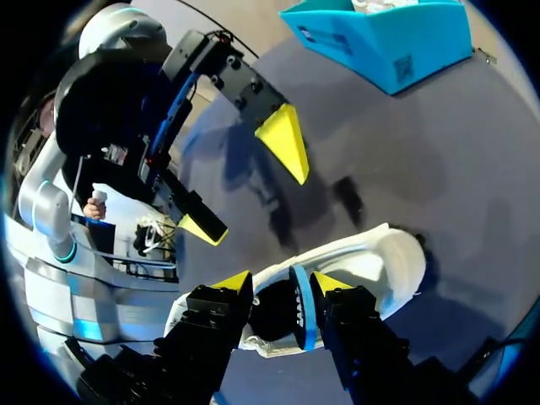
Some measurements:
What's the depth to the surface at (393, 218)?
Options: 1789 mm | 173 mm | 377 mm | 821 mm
173 mm
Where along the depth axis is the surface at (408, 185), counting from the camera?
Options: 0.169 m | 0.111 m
0.169 m
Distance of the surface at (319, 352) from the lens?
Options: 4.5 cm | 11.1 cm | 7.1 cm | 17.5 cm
17.5 cm
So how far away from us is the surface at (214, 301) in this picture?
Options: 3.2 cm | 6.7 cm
6.7 cm
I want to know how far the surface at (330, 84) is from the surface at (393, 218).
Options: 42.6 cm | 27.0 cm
27.0 cm
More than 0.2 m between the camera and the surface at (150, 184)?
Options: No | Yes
No
